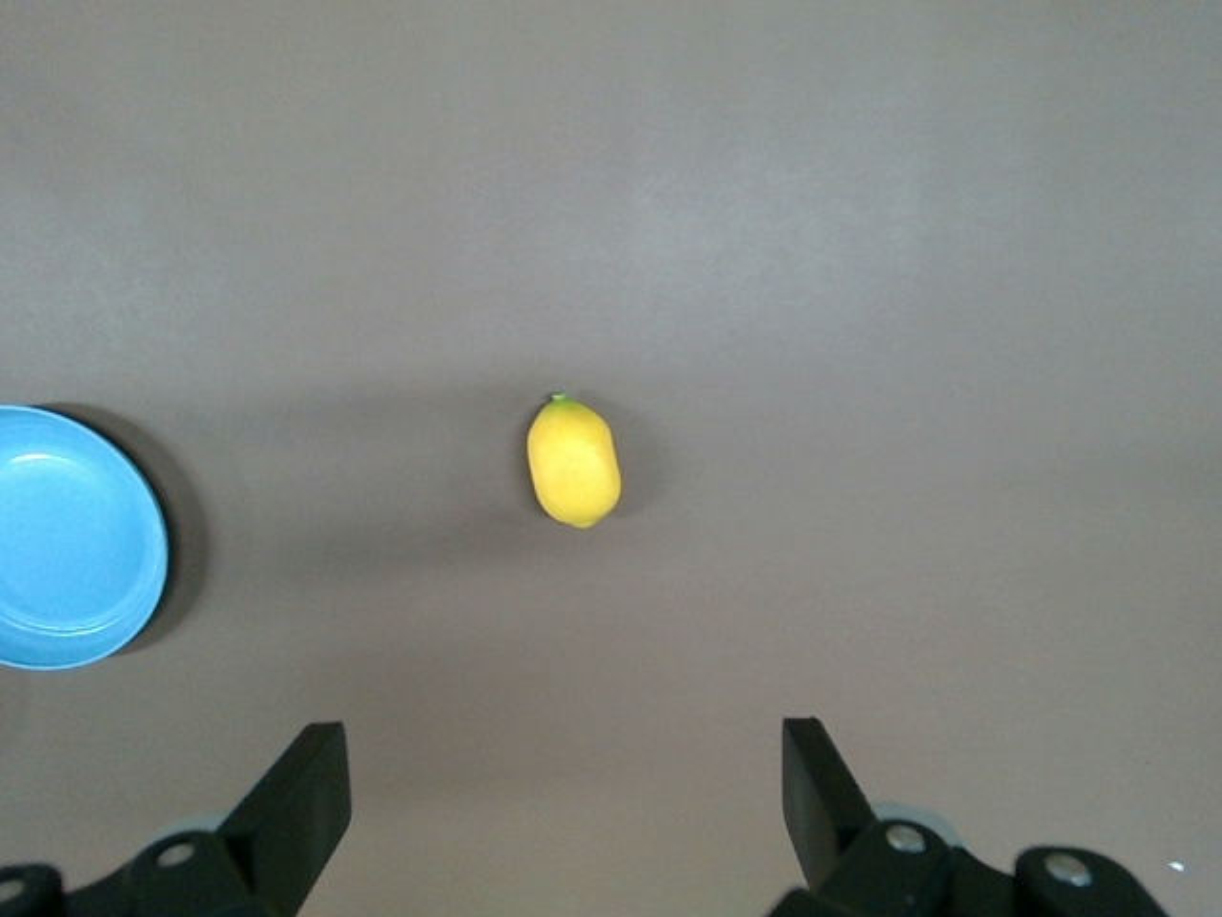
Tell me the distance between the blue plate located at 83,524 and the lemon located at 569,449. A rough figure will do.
Close to 15 inches.
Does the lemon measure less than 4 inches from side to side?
Yes
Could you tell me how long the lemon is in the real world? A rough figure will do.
It comes to about 4 inches.
